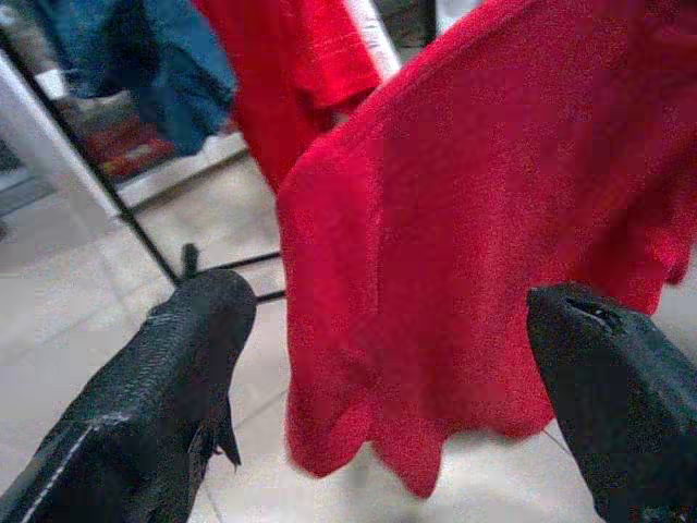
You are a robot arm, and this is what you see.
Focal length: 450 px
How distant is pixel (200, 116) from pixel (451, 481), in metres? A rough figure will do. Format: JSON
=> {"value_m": 0.73}
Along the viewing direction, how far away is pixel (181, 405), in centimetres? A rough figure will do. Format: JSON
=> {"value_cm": 6}
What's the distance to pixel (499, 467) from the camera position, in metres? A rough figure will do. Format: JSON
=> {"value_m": 0.76}
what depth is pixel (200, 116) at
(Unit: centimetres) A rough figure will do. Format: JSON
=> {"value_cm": 69}
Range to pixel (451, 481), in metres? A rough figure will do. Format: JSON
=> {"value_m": 0.76}
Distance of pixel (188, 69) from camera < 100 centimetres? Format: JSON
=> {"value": true}
